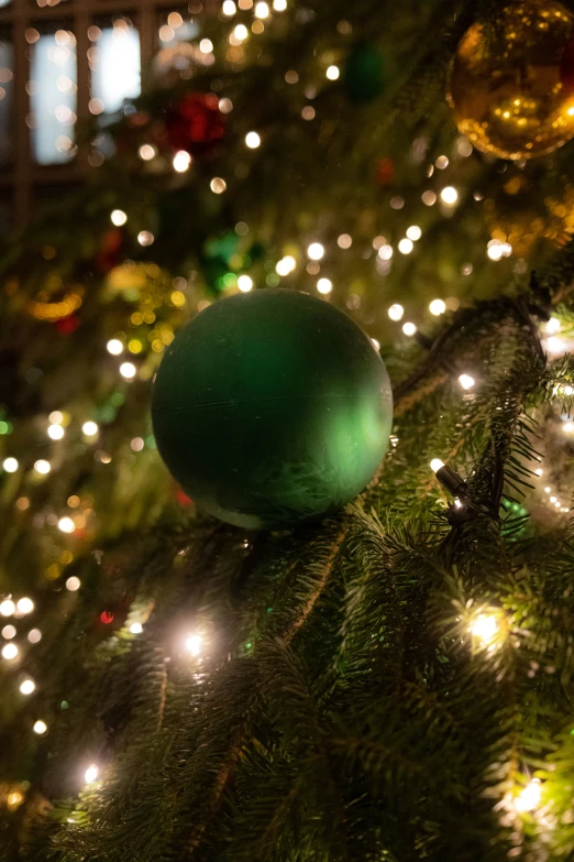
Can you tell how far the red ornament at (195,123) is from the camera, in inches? 48.7 inches.
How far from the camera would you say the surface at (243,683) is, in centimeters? 61.5 centimeters.
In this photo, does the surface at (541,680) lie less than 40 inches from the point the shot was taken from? Yes.
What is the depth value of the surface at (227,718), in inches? 23.6 inches.
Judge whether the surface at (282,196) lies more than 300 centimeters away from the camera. No.
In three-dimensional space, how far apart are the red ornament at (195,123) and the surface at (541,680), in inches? 38.1 inches.
